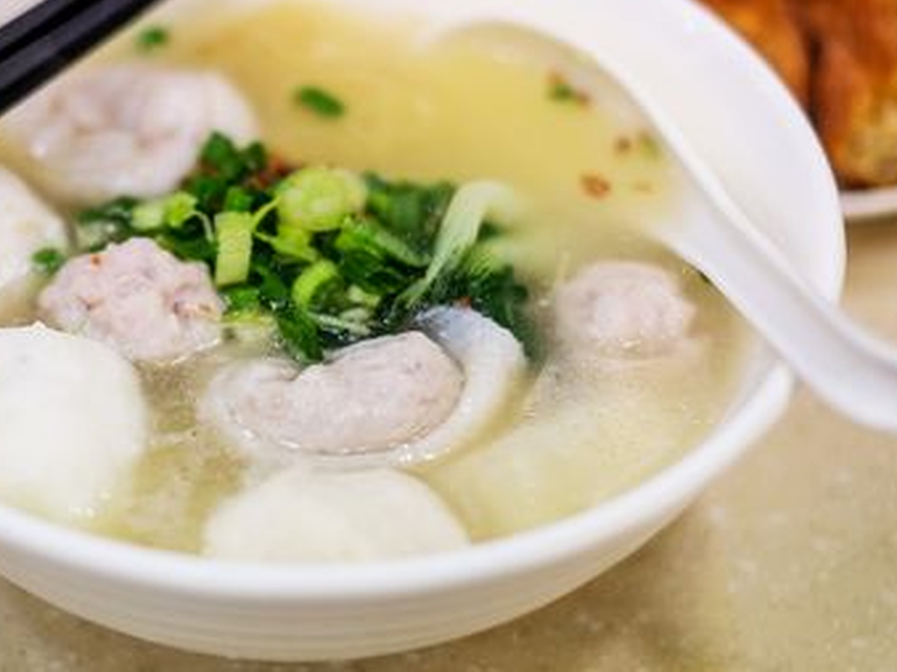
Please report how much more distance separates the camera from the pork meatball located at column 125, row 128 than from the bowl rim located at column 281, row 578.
11.9 centimeters.
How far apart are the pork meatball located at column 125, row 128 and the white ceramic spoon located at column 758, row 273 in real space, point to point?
13.7 centimeters.
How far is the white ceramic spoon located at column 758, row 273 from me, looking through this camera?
38.6 centimeters.
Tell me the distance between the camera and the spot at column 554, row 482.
38.1 centimeters.
